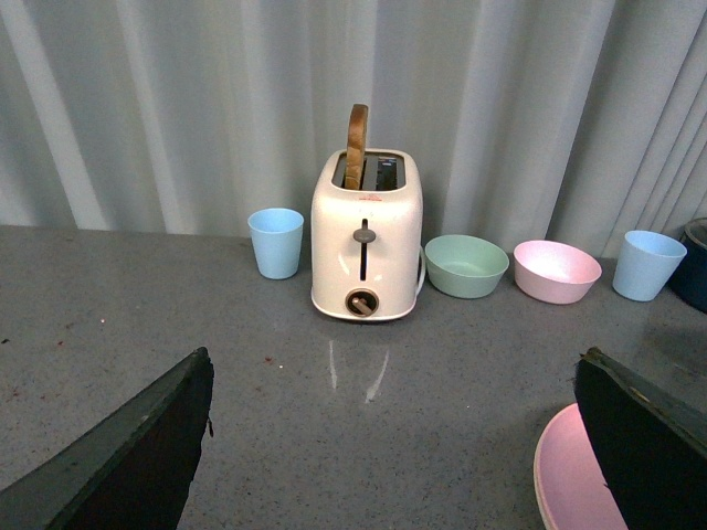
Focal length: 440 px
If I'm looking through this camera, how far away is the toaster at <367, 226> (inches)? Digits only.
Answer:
18.7
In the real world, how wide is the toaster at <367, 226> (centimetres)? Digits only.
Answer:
12.3
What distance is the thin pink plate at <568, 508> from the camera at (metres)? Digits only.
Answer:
0.353
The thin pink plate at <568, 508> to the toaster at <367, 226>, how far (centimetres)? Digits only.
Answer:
31.2
